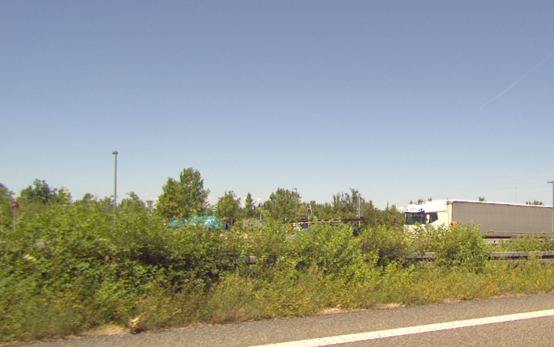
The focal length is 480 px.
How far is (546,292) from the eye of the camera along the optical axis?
882cm

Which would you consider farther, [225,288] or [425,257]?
[425,257]

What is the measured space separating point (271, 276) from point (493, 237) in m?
6.87

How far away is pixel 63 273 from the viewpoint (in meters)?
6.89

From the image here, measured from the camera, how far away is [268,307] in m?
6.96

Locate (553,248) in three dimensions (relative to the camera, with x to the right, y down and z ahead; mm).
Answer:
(7106, 1813, 11617)

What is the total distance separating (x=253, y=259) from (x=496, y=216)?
129 ft

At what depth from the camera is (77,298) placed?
20.7 ft

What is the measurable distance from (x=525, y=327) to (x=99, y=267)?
5.93 meters

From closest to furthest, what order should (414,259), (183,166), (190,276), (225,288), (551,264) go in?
1. (225,288)
2. (190,276)
3. (414,259)
4. (551,264)
5. (183,166)

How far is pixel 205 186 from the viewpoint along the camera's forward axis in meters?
75.2

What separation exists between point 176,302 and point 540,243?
30.6 ft

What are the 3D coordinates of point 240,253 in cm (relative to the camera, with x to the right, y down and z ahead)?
(-57, 124, 781)

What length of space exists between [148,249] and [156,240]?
19 cm

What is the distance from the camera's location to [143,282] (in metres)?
6.89

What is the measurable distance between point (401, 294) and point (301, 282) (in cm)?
174

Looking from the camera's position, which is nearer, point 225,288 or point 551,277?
point 225,288

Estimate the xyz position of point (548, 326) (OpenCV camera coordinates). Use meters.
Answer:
(3.69, 1.98, 6.07)

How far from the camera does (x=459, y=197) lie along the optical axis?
40.1 m

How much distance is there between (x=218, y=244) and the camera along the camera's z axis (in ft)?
25.7

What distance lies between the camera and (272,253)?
8342mm

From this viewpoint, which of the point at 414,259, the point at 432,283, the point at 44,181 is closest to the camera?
the point at 432,283

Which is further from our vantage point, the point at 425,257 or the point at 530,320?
the point at 425,257
